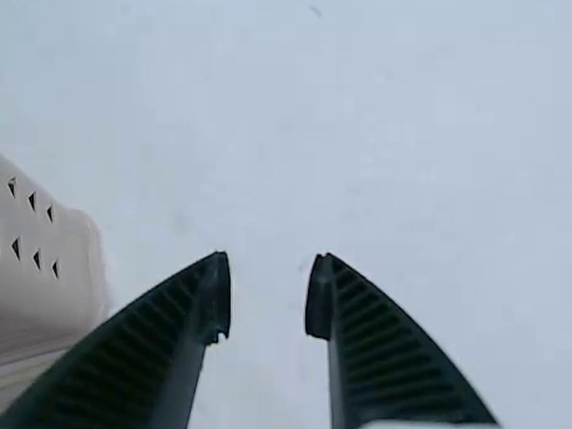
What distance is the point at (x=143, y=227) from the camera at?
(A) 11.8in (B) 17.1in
A
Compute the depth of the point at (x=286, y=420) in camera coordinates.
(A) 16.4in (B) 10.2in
B
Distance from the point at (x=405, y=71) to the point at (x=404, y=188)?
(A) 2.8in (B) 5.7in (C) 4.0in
A
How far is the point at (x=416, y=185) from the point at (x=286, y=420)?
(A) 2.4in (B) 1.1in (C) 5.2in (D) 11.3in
C
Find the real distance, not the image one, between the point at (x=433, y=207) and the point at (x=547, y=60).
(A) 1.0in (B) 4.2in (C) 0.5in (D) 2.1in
B
